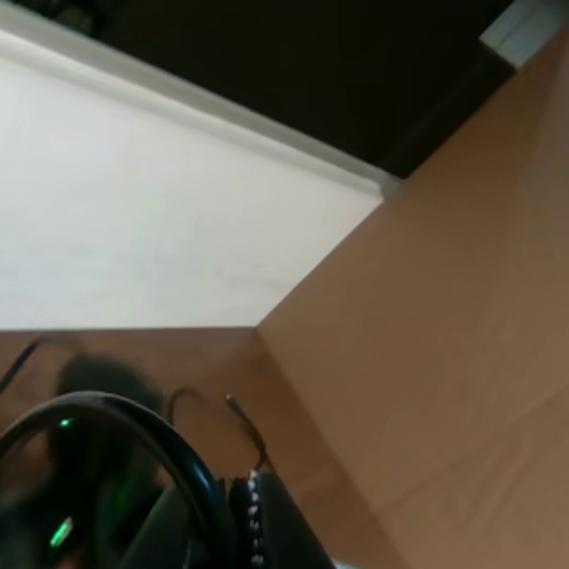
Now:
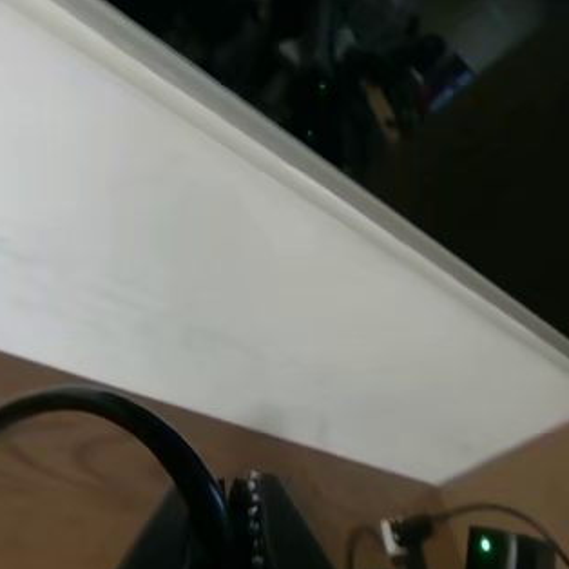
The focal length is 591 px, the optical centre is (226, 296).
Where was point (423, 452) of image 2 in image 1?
[229, 299]
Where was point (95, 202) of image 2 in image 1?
out of view
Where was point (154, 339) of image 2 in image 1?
out of view
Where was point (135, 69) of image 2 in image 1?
out of view
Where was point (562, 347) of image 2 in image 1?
[327, 156]
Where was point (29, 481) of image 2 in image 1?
out of view
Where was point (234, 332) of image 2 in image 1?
out of view
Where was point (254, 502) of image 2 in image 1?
on the gripper
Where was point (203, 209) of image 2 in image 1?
out of view
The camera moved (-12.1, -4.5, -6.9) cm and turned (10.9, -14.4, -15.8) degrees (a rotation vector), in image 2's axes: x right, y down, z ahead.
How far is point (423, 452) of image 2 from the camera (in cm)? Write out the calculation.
Match in image 1: (229, 299)
Lens distortion: small
Without the rotation = (229, 299) rotated by (-10.9, 14.4, 15.8) degrees = (364, 436)
Parallax in x = 364 - 423 = -59 px
Pixels from centre = 364 - 226 = 138 px
Depth = (focal length × move right - pixels from centre × move ahead) / parallax = (591 × (-12.1) - 138 × (-6.9)) / (-59) = (-7151.1 - (-952.2)) / (-59) = -6198.9 / (-59) = 105.1 cm
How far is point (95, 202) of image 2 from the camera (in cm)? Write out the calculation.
Match in image 1: out of view, so can't triangulate
Estimated depth ≈ 52.5 cm
